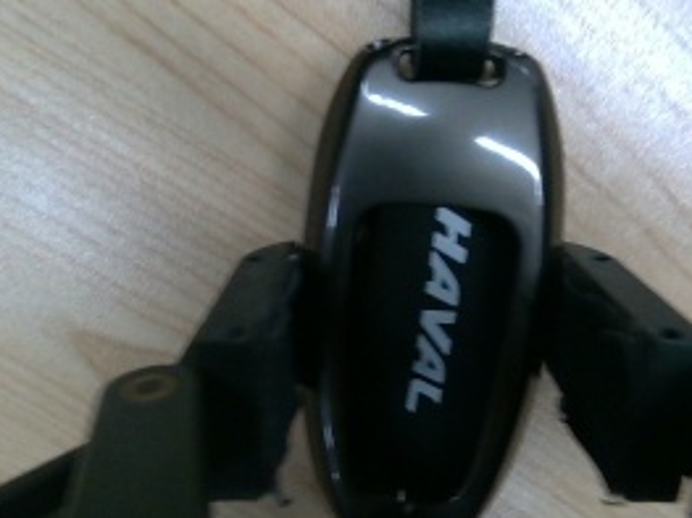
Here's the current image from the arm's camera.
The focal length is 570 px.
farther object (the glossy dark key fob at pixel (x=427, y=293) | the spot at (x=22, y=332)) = spot at (x=22, y=332)
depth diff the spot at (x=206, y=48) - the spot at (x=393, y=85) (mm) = 27
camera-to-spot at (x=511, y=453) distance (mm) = 87
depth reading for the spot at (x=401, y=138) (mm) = 74
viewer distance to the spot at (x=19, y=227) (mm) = 113
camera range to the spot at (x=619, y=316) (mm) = 70
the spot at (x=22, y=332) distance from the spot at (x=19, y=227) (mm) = 22
